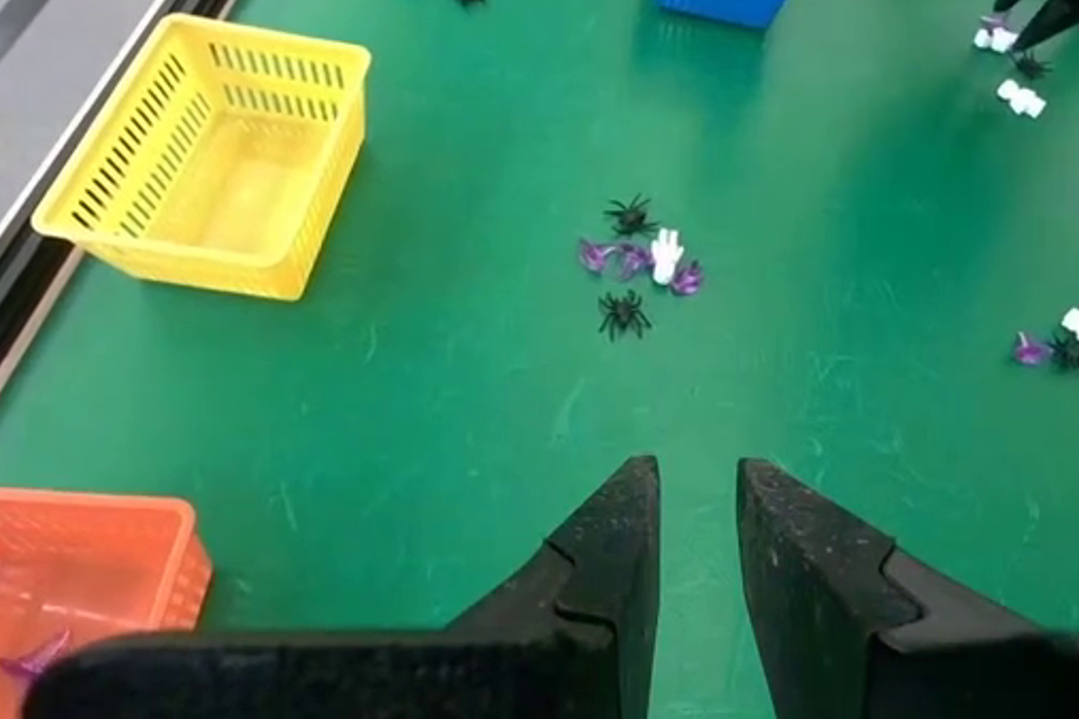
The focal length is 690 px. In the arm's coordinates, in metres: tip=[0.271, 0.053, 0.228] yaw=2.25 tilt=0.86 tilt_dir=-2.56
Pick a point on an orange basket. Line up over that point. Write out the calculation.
Orange basket: at (81, 564)
Where the gripper would land: (603, 657)
Error right in the picture ≈ -0.230 m
Error up in the picture ≈ 0.032 m
Picture right, in the arm's axes = (cos(yaw), sin(yaw)) = (cos(2.25), sin(2.25)) = (-0.628, 0.778)
Picture up, in the arm's axes = (-sin(yaw), cos(yaw)) = (-0.778, -0.628)
Move = error right · picture right + error up · picture up = -0.230 · (-0.628, 0.778) + 0.032 · (-0.778, -0.628) = (0.120, -0.199) m
Goal = tip + move = (0.271, 0.053) + (0.120, -0.199) = (0.391, -0.146) m
Length of the move = √(0.120² + (-0.199)²) = 0.232 m
Lined up before the move (within 0.02 m)? 0.232 ≥ 0.02, so no
